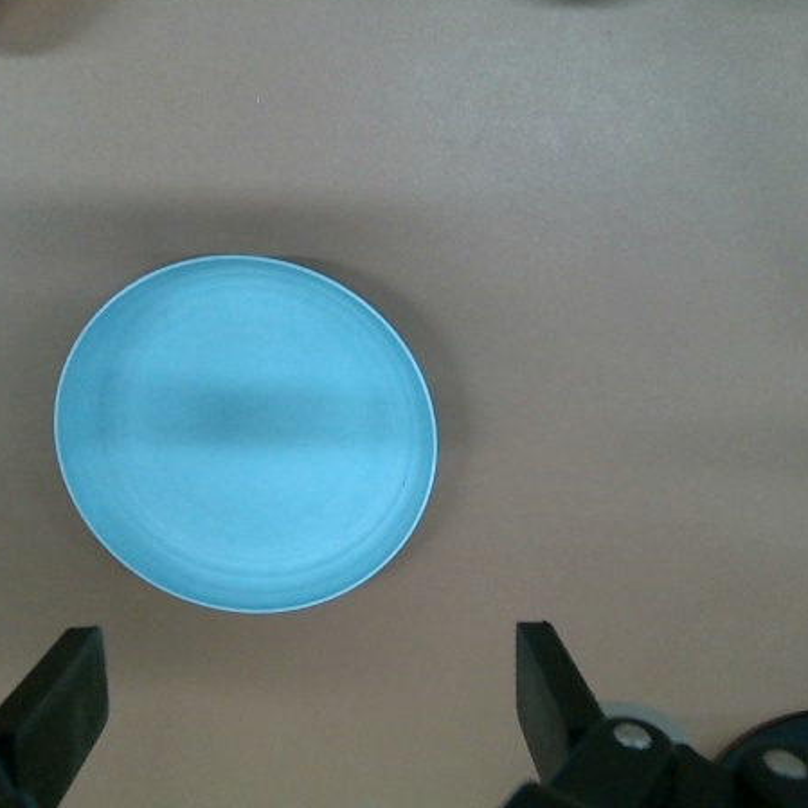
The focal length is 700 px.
**I'm about to grab the blue plate at pixel (249, 443). How wide is it? Reply in plain English.**
Best guess: 20.2 centimeters.

